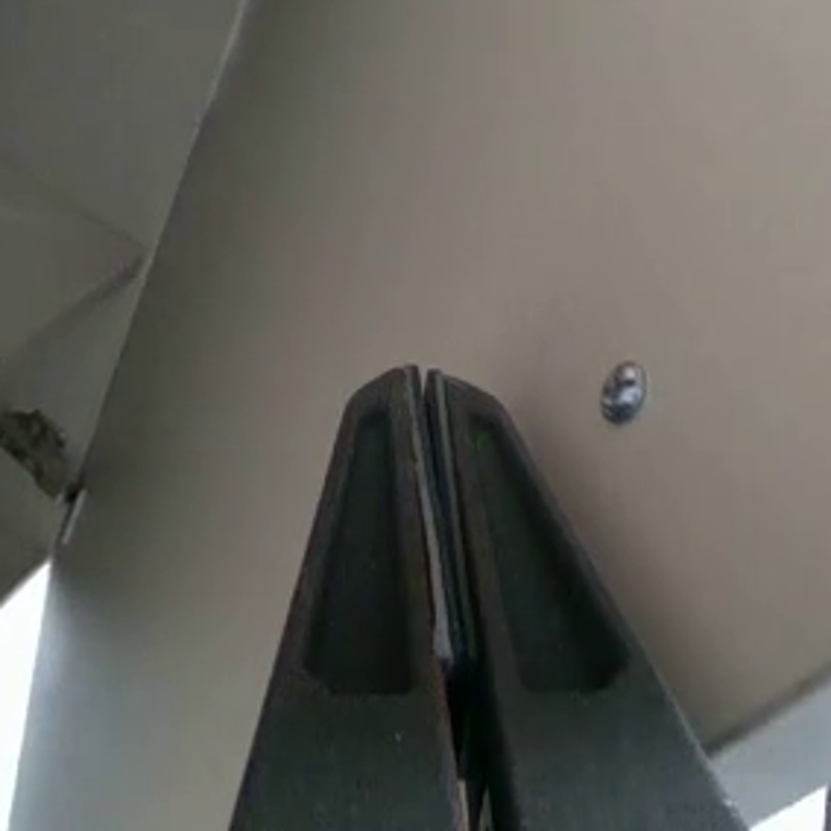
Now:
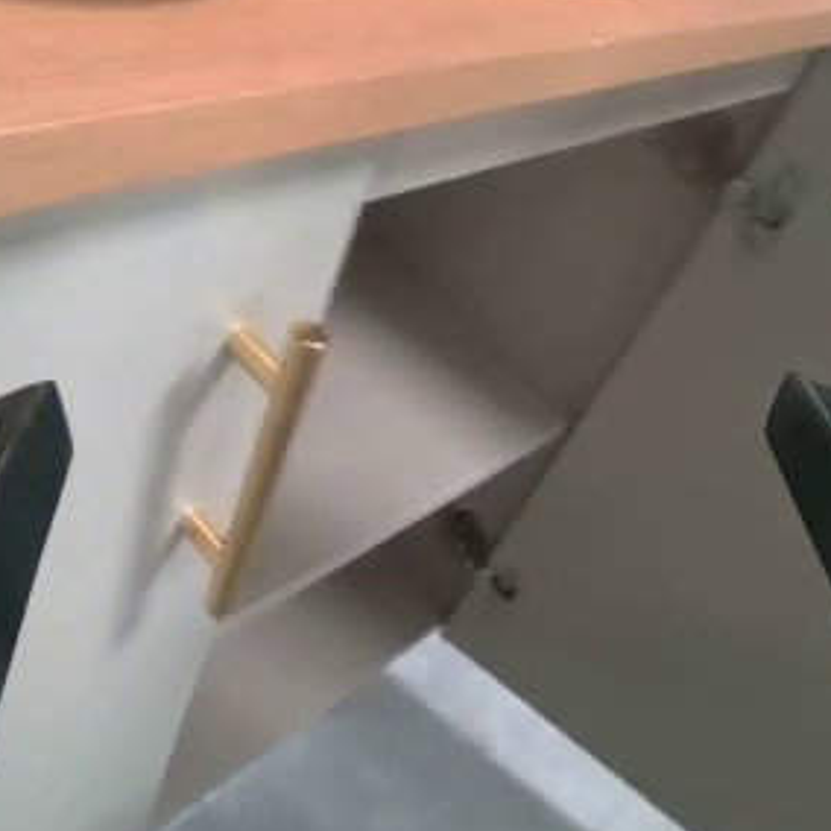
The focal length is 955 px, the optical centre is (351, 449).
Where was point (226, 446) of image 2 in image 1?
out of view
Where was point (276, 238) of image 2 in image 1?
out of view
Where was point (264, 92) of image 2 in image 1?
out of view
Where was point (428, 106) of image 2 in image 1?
out of view
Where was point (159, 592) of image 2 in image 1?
out of view
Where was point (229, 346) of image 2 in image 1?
out of view
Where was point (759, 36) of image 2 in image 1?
out of view
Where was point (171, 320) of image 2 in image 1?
out of view
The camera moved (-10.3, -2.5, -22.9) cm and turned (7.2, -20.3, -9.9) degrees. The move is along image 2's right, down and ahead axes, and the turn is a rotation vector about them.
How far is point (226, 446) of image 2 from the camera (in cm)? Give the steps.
Same point in image 1: out of view, so can't triangulate
Depth by eye ≈ 33.9 cm
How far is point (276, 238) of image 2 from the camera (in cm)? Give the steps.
Same point in image 1: out of view, so can't triangulate
Depth by eye ≈ 27.0 cm
